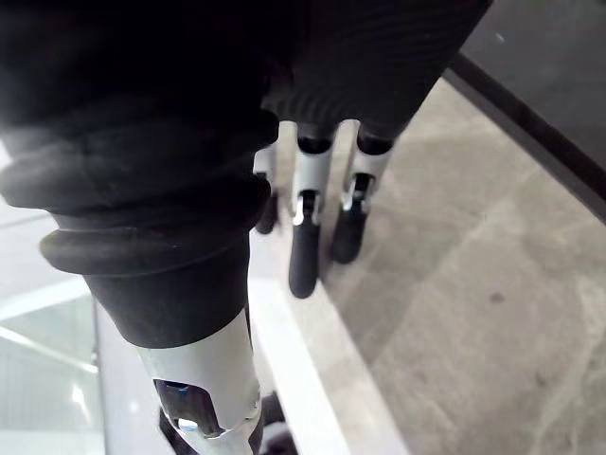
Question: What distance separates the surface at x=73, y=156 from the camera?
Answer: approx. 1.7 inches

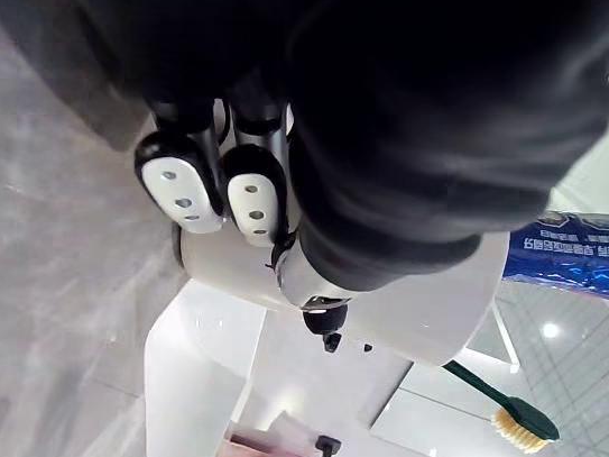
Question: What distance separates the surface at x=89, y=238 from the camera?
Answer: approx. 3.9 inches

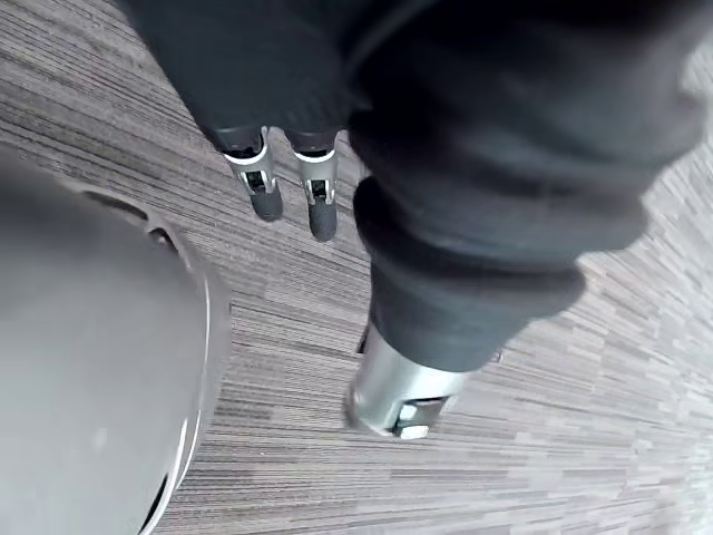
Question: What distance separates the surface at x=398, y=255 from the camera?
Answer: approx. 3.0 inches

